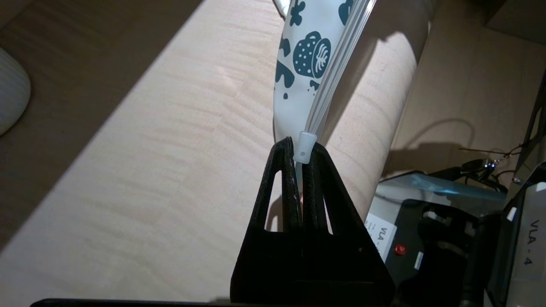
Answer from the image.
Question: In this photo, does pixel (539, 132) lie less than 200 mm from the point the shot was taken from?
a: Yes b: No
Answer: b

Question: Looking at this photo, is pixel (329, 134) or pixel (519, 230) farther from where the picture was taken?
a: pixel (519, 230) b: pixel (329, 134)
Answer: a

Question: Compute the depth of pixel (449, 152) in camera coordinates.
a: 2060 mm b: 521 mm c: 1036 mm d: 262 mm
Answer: c

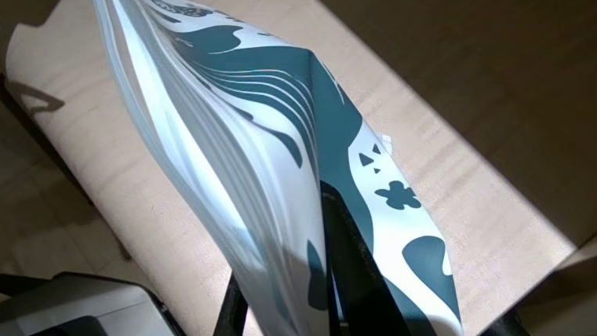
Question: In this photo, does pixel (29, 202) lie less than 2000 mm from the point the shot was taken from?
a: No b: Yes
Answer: b

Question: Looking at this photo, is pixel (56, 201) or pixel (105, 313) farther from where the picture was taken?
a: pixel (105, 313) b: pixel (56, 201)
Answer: b

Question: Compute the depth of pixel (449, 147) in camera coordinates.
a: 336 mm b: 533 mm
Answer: a

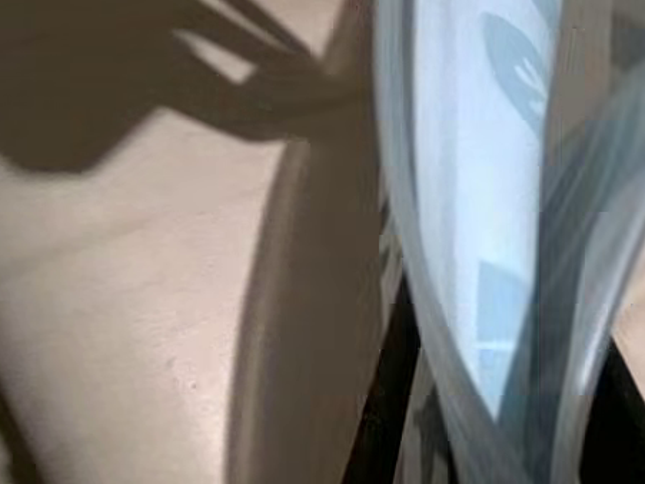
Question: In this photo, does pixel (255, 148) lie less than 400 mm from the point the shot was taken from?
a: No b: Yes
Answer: b

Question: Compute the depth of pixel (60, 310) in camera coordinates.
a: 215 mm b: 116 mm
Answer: a

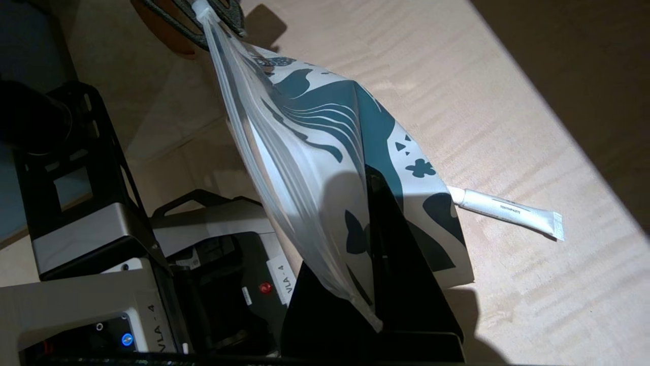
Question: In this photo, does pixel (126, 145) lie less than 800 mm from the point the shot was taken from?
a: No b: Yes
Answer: a

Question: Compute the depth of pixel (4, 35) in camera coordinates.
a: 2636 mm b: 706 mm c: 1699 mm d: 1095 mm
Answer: d

